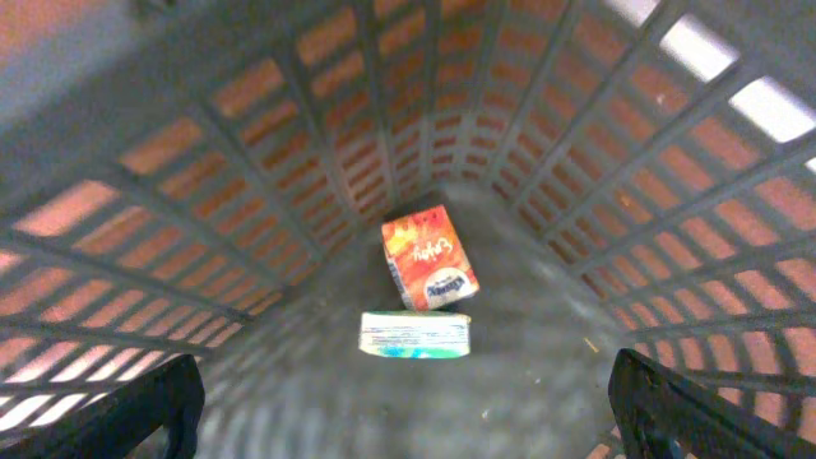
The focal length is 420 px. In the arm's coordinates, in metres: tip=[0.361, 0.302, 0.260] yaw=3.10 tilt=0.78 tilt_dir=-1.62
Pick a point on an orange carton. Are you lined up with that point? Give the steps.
Orange carton: pixel (429, 265)
Spot straight below the gripper: (403, 371)
Offset right in the image ≈ 0.018 m
Offset up in the image ≈ 0.078 m
Image right, in the arm's axes = (cos(yaw), sin(yaw)) = (cos(3.10), sin(3.10)) = (-0.999, 0.042)
Image up, in the arm's axes = (-sin(yaw), cos(yaw)) = (-0.042, -0.999)
Move = offset right * image right + offset up * image up = 0.018 * (-0.999, 0.042) + 0.078 * (-0.042, -0.999) = (-0.021, -0.077) m
Target = tip + move = (0.361, 0.302) + (-0.021, -0.077) = (0.340, 0.225) m
Distance to move = sqrt((-0.021)^2 + (-0.077)^2) = 0.080 m
Lined up (within 0.02 m)? 0.080 >= 0.02, so no
